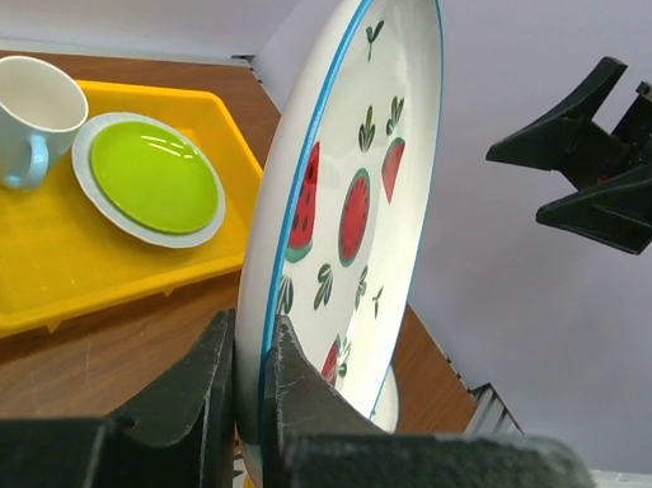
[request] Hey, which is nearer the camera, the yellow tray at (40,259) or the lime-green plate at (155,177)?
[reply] the yellow tray
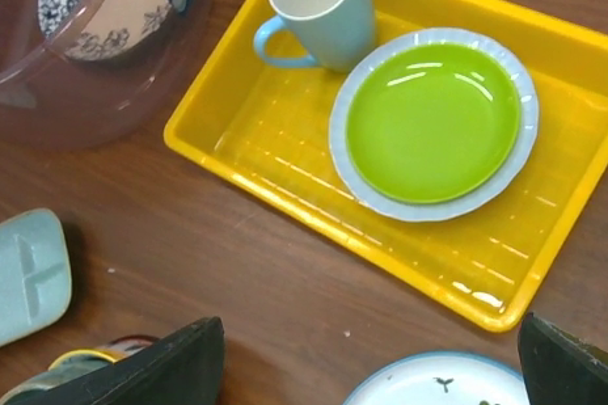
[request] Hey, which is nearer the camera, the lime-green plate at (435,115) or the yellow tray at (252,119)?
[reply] the lime-green plate
